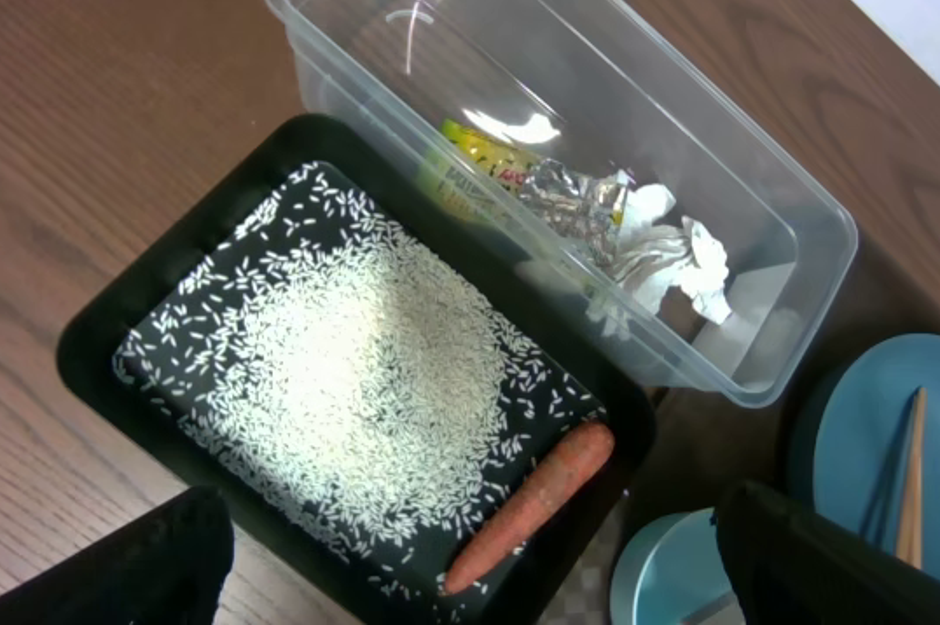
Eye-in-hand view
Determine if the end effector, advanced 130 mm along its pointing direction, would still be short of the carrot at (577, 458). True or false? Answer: True.
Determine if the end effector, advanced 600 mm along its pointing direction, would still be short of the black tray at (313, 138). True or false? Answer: False.
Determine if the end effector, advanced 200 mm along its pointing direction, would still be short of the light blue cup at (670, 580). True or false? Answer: False.
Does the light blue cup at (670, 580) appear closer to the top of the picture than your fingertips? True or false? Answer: False.
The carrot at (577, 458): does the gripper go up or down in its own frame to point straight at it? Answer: Down.
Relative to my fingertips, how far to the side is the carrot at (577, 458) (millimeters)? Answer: 61 mm right.
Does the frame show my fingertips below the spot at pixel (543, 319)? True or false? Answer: True.
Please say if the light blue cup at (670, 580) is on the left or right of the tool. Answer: Right.
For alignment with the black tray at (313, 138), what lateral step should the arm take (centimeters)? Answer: 8.9 cm left.
